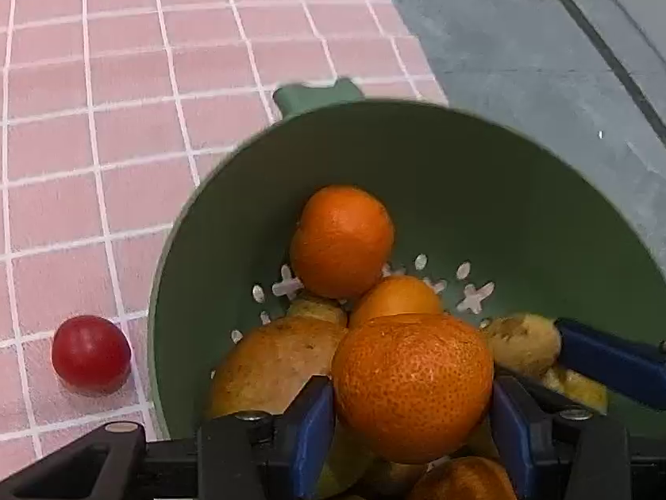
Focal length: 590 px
Q1. is the orange mandarin thinner than 6 centimetres across
A1. yes

Q2. Compute the depth of the green colander in camera coordinates. (Unit: centimetres)
A2. 19.4

Q3. The pink checked tabletop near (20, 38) vs the orange mandarin, which is nearer the lens?
A3. orange mandarin

Q4. How much distance lies between the pink checked tabletop and the green colander near (226, 229), point to point (centimetres)?
A4. 20.8

